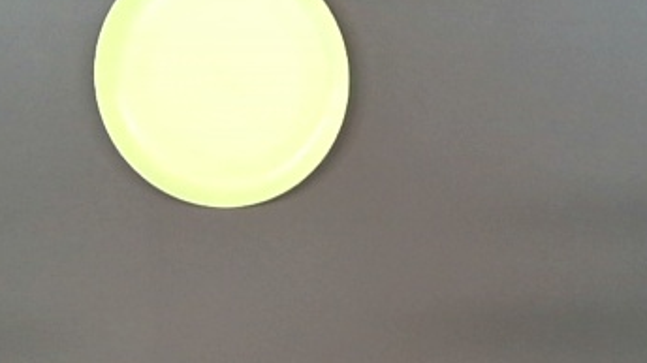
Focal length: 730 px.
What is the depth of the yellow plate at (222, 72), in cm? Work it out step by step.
Real span ≈ 18.5 cm
Edge pixels: (94, 76), (348, 76)
Apparent span = 348 - 94 = 254 px
Depth = focal length × real span / apparent span = 730 × 18.5 / 254 = 53.2 cm
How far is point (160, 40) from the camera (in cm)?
53.2
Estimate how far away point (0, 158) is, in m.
0.56
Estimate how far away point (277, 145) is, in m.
0.55
